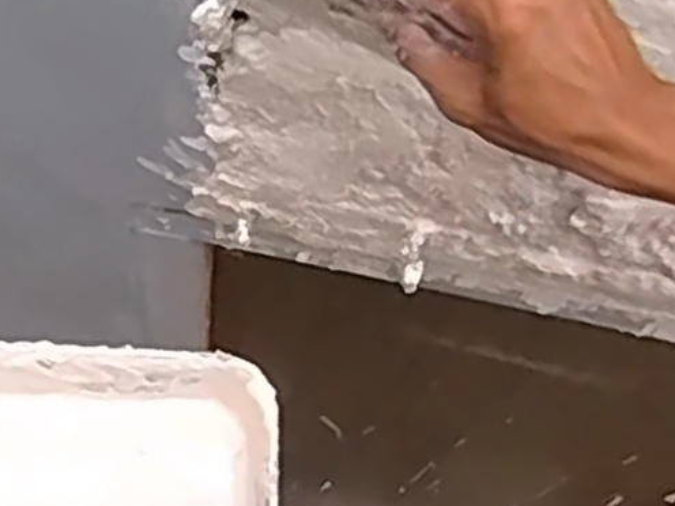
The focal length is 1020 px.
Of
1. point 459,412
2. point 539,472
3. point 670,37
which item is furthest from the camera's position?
point 539,472

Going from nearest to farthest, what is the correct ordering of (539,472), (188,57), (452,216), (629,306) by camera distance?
(188,57)
(452,216)
(629,306)
(539,472)

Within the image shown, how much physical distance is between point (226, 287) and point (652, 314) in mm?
500

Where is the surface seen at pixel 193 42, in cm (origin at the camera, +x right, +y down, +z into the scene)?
(-8.4, -12.1, 59.0)

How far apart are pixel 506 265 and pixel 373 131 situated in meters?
0.190

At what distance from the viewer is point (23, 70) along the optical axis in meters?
0.645

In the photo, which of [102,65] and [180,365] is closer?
[180,365]

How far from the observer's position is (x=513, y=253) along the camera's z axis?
0.749 meters

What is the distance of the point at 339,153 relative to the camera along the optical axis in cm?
66.5

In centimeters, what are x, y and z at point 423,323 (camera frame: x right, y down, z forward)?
(9.2, 7.8, 112.6)

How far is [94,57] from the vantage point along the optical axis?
61.6 centimetres

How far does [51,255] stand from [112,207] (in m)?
0.137

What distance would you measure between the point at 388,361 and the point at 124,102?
69.8 cm

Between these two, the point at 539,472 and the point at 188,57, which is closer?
the point at 188,57

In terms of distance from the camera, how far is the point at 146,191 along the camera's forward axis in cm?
77.0

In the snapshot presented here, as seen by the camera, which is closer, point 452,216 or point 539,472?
point 452,216

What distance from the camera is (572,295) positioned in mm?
813

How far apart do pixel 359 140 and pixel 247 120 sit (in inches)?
2.87

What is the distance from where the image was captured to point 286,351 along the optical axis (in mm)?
1319

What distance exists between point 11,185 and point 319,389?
0.731 meters

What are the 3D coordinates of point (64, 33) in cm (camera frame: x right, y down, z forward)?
(-16.3, -13.1, 59.7)

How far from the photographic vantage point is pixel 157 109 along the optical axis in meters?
0.658

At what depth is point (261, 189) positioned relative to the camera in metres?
0.715
